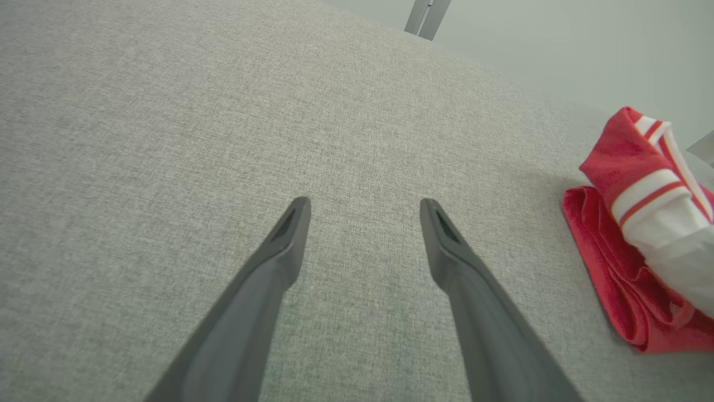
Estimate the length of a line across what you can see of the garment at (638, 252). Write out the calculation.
Actual size ≈ 14.3 cm
Edge pixels: (638, 112), (638, 349)
Apparent size = 349 − 112 = 237 px
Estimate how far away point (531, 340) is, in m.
0.056
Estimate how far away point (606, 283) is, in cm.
16.3
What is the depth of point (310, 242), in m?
0.136
